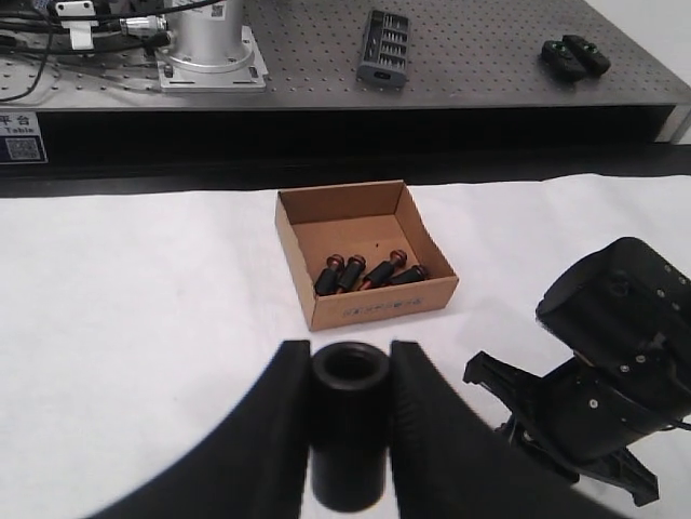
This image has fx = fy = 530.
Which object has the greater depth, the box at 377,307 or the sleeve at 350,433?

the box

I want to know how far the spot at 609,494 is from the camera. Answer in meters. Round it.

0.46m

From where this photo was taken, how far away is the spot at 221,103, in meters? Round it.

0.65m

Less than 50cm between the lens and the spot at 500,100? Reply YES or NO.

NO

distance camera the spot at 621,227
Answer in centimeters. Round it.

72cm

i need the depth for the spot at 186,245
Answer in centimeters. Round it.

56cm

